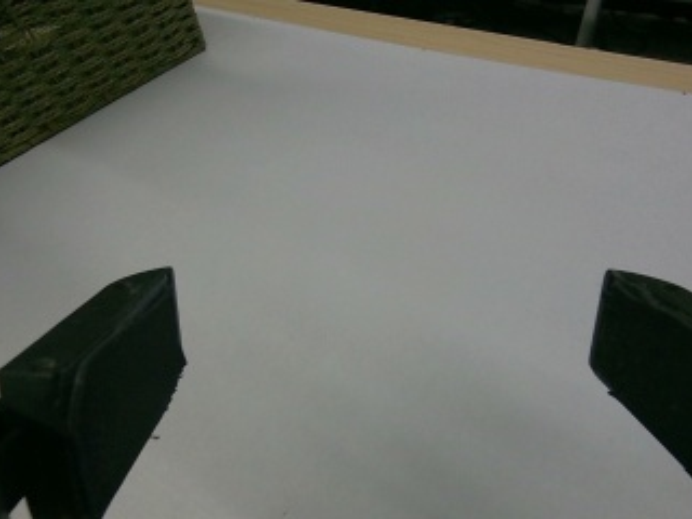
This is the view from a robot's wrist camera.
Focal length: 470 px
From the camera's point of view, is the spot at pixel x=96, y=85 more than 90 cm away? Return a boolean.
False
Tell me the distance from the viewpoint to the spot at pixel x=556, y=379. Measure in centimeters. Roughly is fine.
20
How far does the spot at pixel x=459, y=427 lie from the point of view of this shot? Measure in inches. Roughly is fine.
7
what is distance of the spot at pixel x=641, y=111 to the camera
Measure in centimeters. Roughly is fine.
32
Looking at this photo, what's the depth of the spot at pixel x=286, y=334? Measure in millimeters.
226
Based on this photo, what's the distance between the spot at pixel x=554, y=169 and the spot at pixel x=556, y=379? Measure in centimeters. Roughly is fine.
14
